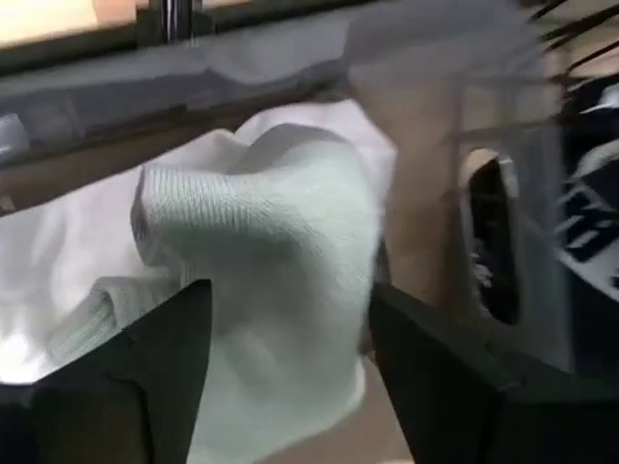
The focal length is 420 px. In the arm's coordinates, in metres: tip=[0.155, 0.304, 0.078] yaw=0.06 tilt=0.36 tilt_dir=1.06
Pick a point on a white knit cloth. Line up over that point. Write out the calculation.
White knit cloth: at (277, 245)
Going straight down, the gripper lands at: (293, 307)
Gap right in the picture ≈ -0.005 m
Gap up in the picture ≈ 0.016 m
Picture right, in the arm's axes = (cos(yaw), sin(yaw)) = (cos(0.06), sin(0.06)) = (0.998, 0.060)
Picture up, in the arm's axes = (-sin(yaw), cos(yaw)) = (-0.060, 0.998)
Move = gap right × picture right + gap up × picture up = -0.005 × (0.998, 0.060) + 0.016 × (-0.060, 0.998) = (-0.006, 0.016) m
New position = tip + move = (0.155, 0.304) + (-0.006, 0.016) = (0.149, 0.320) m
Length of the move = √((-0.006)² + 0.016²) = 0.017 m
Lined up to begin with (within 0.02 m)? 0.017 < 0.02, so yes
